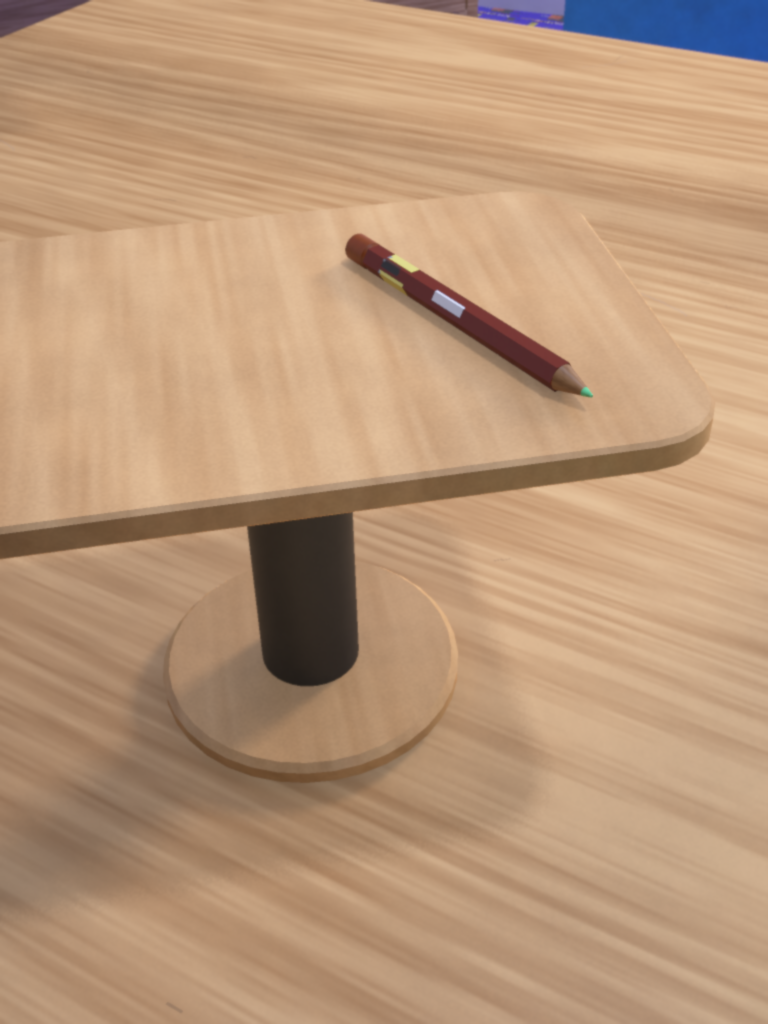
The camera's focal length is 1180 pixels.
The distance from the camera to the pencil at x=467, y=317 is 270 mm.
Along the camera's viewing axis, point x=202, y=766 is 326 mm out.
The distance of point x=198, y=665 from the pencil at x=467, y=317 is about 137 mm.
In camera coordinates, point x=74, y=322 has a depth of 282 mm.
